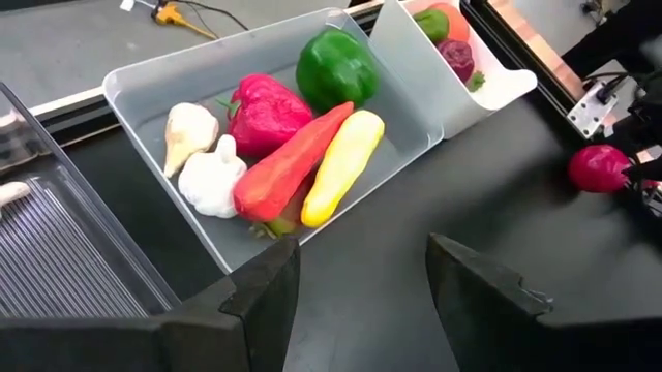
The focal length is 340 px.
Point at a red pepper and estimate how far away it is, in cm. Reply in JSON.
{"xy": [265, 112], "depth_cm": 28.5}
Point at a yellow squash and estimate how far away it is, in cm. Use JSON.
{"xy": [341, 165], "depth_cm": 28.5}
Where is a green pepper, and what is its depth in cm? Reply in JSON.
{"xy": [334, 67], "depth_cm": 32.6}
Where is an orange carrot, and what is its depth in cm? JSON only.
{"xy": [295, 160], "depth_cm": 27.4}
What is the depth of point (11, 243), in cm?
23.8
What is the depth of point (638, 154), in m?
0.512
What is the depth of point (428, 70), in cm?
38.9
